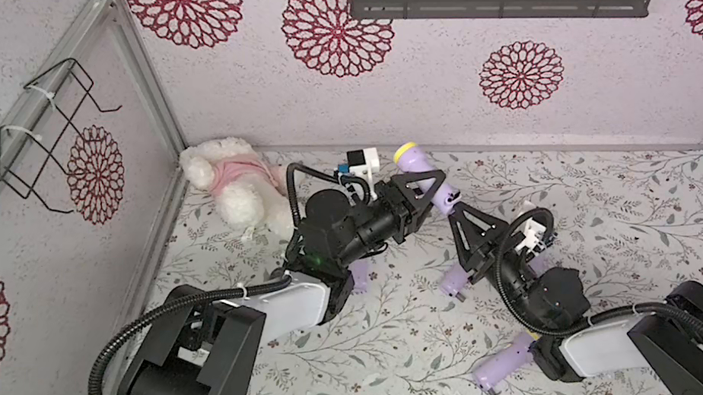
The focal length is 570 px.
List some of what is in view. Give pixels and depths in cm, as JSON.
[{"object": "white plush toy pink", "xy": [252, 191], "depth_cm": 93.3}]
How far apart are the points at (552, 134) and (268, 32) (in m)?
0.633
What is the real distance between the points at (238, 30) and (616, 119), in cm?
79.6
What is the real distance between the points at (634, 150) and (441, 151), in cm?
42.1
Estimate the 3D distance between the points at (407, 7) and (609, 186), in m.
0.572
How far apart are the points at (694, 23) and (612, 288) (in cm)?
51.8
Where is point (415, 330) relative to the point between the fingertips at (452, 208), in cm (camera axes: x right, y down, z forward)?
-5.7, 20.9, 13.9
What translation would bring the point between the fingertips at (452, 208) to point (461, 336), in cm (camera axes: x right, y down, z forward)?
2.2, 21.8, 13.7
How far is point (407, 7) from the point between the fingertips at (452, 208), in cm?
32.9
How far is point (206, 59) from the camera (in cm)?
110.0
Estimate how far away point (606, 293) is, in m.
1.012
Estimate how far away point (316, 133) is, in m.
1.249
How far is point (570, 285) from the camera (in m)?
0.707
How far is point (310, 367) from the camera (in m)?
0.920
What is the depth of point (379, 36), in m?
1.071
